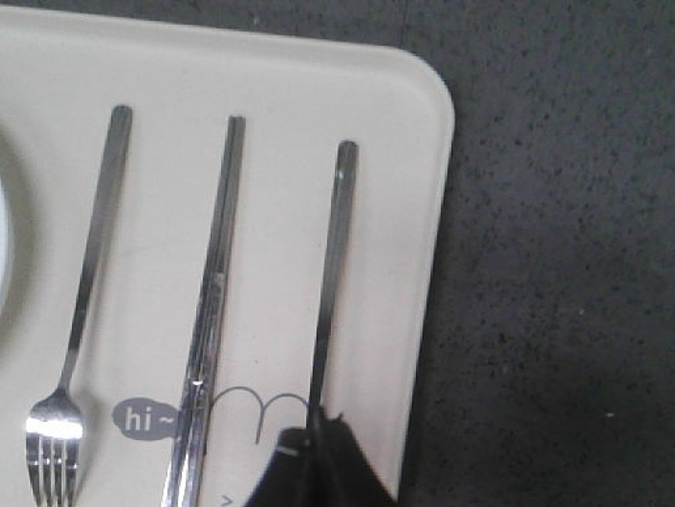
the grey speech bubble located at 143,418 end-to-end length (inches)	1.1
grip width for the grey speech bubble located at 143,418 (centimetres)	1.8
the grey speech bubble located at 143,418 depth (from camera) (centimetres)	28.6
